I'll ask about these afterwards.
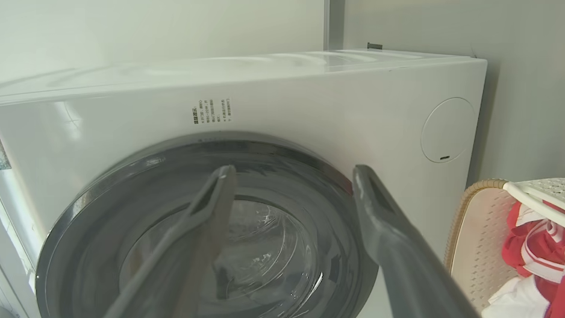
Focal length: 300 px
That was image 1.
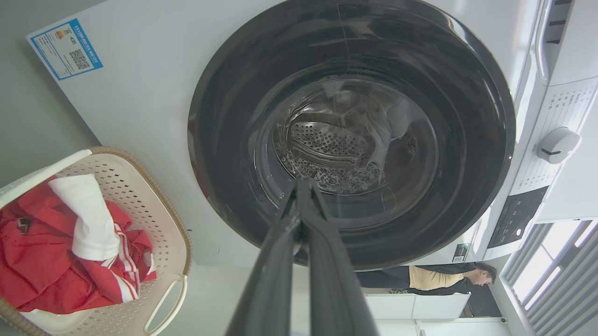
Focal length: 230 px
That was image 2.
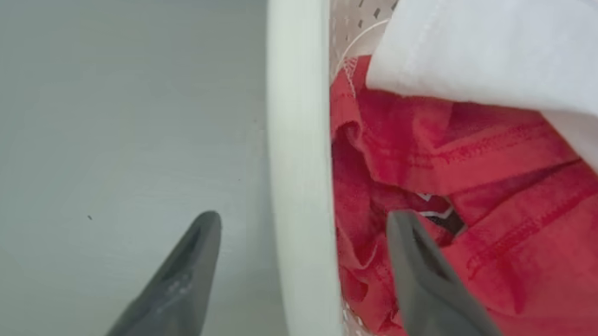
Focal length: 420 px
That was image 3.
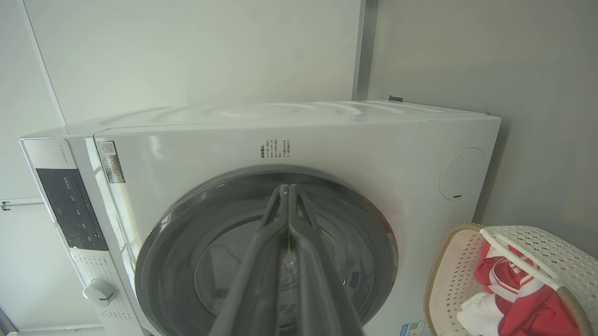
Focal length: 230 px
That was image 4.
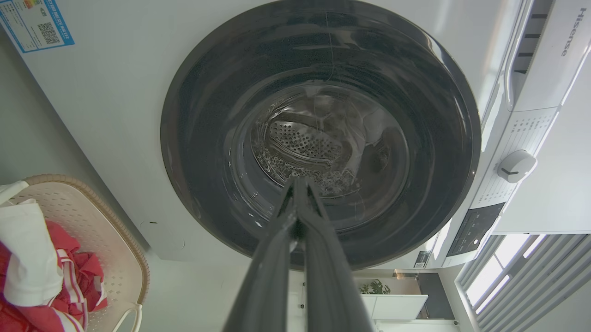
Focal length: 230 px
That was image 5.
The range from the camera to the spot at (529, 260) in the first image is 14 inches.
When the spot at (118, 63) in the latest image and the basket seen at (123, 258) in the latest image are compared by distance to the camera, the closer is the spot at (118, 63) in the latest image.
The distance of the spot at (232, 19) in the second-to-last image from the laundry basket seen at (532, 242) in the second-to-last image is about 40 inches.
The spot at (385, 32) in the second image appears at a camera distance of 10 inches.
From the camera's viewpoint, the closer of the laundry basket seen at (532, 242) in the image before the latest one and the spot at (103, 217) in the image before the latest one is the laundry basket seen at (532, 242) in the image before the latest one.
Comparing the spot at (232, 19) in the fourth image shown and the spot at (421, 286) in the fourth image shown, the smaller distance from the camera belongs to the spot at (421, 286) in the fourth image shown.
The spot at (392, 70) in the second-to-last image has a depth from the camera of 33 inches.
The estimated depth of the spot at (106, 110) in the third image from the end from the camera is 10 inches.
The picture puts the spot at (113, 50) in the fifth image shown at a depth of 12 inches.
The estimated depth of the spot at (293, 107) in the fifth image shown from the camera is 14 inches.
